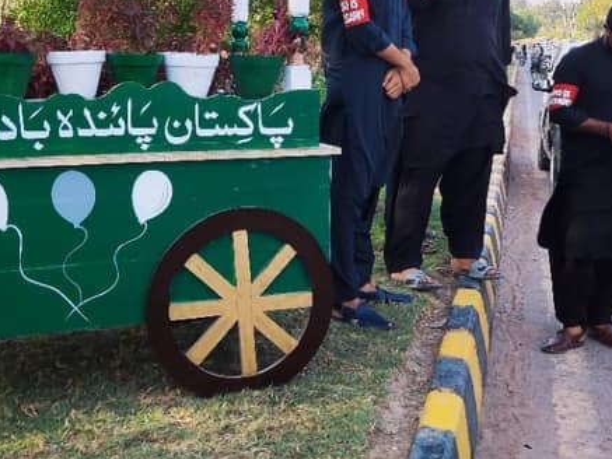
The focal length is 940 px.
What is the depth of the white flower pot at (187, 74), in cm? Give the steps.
Opposite edges: (163, 66), (218, 66)
Real size ≈ 20.7 cm
Size in pixels = 218 − 163 = 55 px
Distance = focal length × real size ÷ size in pixels = 940 × 20.7 ÷ 55 = 353.8 cm
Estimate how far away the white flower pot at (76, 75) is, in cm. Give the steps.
Opposite edges: (46, 59), (106, 59)
Real size ≈ 21.0 cm
Size in pixels = 106 − 46 = 60 px
Distance = focal length × real size ÷ size in pixels = 940 × 21.0 ÷ 60 = 329.0 cm
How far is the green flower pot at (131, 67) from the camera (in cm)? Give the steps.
Opposite edges: (107, 68), (162, 70)
Real size ≈ 19.8 cm
Size in pixels = √((162 − 107)² + (70 − 68)²) = 55 px
Distance = focal length × real size ÷ size in pixels = 940 × 19.8 ÷ 55 = 338.4 cm
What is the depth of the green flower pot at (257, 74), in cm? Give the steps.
Opposite edges: (231, 72), (282, 72)
Real size ≈ 19.8 cm
Size in pixels = 282 − 231 = 51 px
Distance = focal length × real size ÷ size in pixels = 940 × 19.8 ÷ 51 = 364.9 cm
